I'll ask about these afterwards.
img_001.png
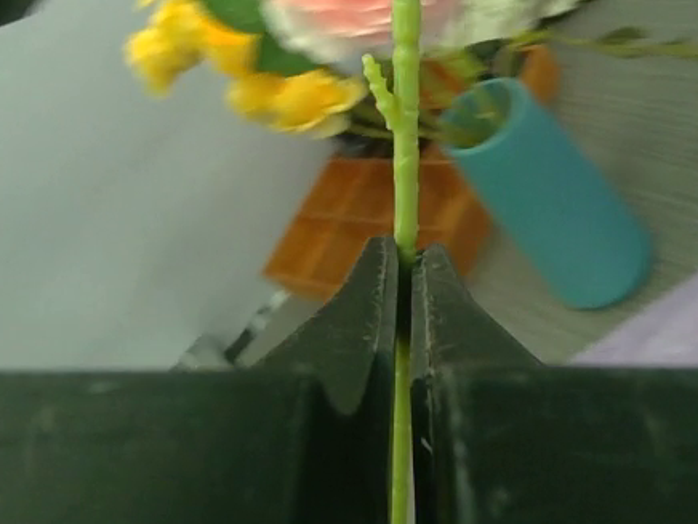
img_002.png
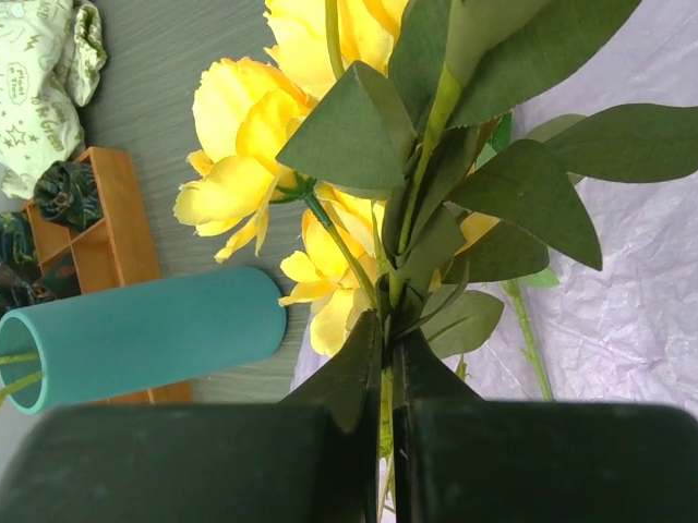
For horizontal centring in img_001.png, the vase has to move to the left.
